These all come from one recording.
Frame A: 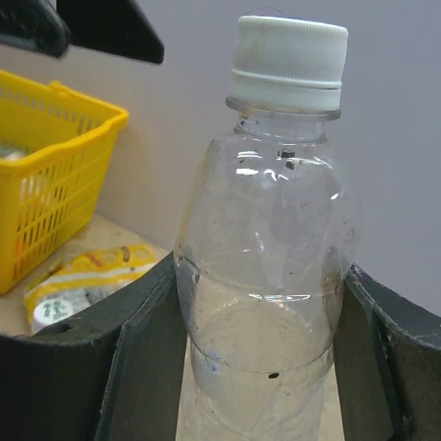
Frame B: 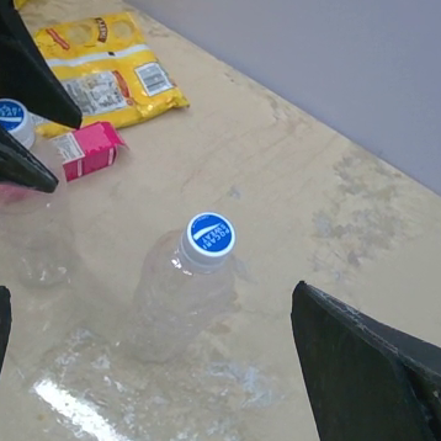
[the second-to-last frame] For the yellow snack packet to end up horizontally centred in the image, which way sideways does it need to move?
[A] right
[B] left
[A]
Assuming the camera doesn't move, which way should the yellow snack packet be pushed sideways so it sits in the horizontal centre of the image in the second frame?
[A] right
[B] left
[A]
